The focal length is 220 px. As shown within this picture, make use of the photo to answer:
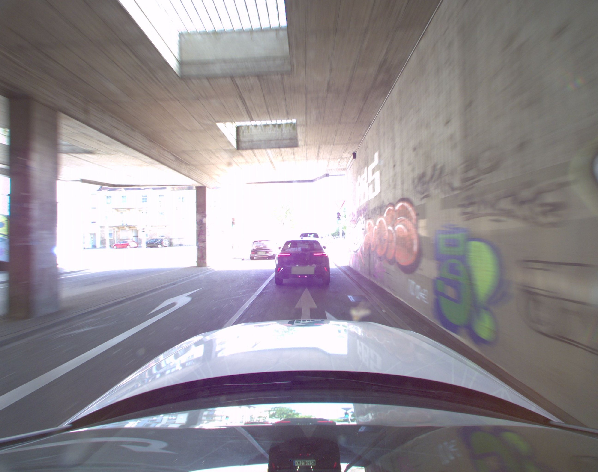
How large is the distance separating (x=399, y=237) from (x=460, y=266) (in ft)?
6.61

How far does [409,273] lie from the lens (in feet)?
14.8

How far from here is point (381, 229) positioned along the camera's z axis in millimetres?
6143

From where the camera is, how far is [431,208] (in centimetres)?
367

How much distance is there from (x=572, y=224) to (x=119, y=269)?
16028 millimetres

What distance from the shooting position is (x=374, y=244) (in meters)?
6.86

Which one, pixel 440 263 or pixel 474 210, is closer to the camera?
pixel 474 210

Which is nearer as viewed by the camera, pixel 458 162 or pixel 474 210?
pixel 474 210

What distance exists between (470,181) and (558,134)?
984 mm

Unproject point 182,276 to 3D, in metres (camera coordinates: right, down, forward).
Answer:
(-4.53, 1.54, 8.38)

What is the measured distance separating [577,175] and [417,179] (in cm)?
247

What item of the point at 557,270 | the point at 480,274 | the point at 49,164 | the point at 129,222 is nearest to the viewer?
the point at 557,270

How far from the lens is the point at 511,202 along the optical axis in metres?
2.25

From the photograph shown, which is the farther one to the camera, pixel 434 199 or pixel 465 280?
pixel 434 199

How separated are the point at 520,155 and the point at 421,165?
6.17ft

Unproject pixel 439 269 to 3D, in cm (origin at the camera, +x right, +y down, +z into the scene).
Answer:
(212, 53, 348)

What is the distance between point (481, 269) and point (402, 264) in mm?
2256

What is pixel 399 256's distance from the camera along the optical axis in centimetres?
501

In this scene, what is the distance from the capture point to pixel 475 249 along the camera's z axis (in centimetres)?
273

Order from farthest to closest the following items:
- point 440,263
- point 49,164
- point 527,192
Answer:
point 49,164, point 440,263, point 527,192

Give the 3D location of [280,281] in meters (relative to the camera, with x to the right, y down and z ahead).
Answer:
(-0.67, 1.38, 6.71)

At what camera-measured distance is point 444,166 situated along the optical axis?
3.29 m

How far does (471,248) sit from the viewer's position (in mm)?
2816
